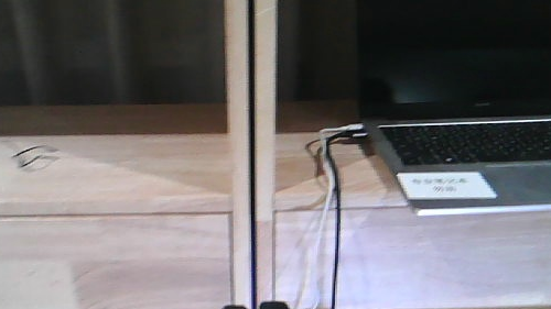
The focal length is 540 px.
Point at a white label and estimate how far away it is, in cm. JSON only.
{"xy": [422, 185], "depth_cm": 52.0}
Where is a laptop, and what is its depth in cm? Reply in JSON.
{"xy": [481, 57], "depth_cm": 67.7}
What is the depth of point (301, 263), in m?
0.567
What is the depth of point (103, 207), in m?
0.533
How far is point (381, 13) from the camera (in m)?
0.669
